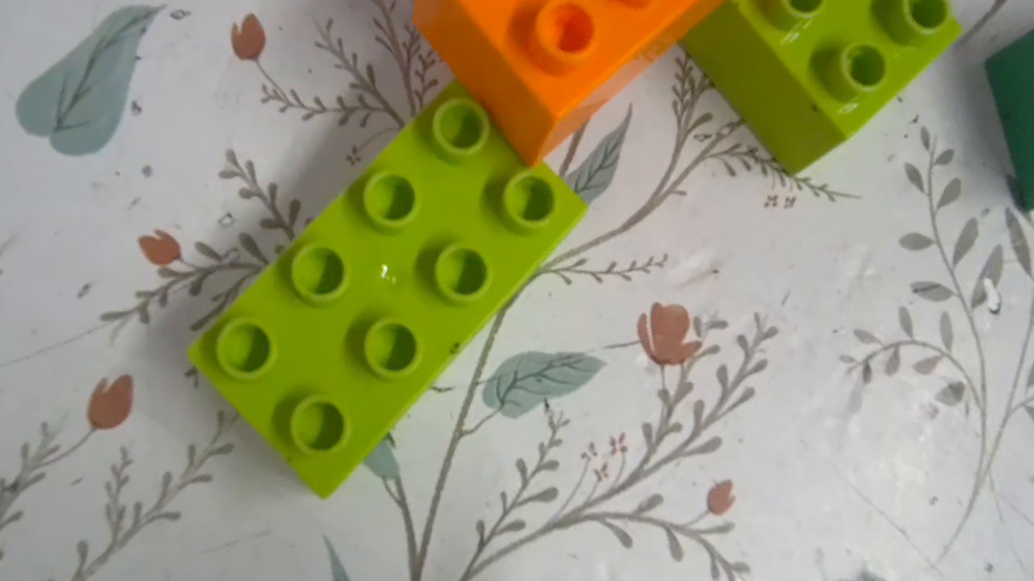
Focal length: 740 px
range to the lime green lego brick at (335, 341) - 13 centimetres
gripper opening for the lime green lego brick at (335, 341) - 3 centimetres
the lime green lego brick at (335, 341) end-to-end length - 6 centimetres
